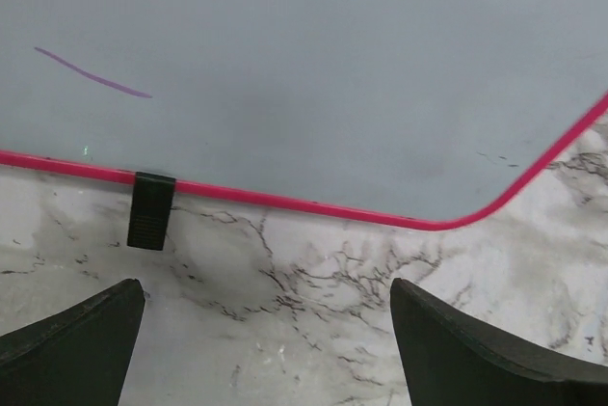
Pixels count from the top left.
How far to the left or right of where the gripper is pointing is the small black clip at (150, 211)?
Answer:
Close to 4.3 centimeters left.
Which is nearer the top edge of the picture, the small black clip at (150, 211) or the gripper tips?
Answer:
The small black clip at (150, 211) is nearer the top of the picture than the gripper tips.
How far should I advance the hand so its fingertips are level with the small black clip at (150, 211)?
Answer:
Something like 2.6 centimeters.
